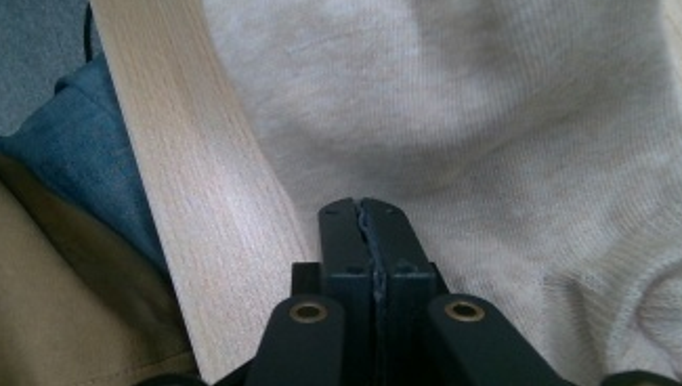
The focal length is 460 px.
Input: Distance from camera: which is greater, the point at (206, 200) or the cloth at (504, 143)?
Output: point at (206, 200)
Input: From the camera, how far is the point at (408, 248)? (in centimetres) Just the number.
Output: 7.2
Input: Now find how far the cloth at (504, 143) is from the point at (523, 259). (in centimetres) Just the number.
Output: 2.8
Input: Which is at a greater distance from the camera, the point at (11, 40) or the point at (653, 357)?
Output: point at (11, 40)
Input: Say the depth of the point at (303, 200). (in centimetres) Just the number.
Output: 12.2
